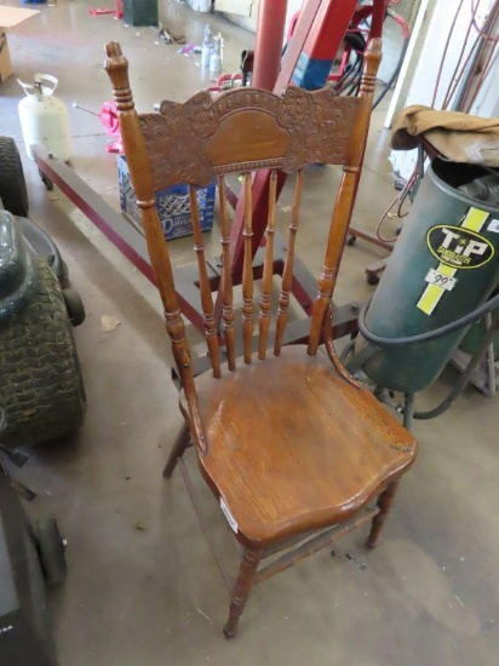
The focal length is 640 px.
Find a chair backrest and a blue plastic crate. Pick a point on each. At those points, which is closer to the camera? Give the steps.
Chair backrest: at (240, 149), depth ≈ 114.2 cm
Blue plastic crate: at (168, 205), depth ≈ 216.8 cm
Compare the depths: 114.2 < 216.8
Closer to the camera: chair backrest
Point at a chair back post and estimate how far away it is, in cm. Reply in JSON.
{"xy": [153, 223], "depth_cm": 111.5}
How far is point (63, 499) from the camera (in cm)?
150.2
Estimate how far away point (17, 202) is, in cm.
216.8
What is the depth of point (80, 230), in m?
2.28
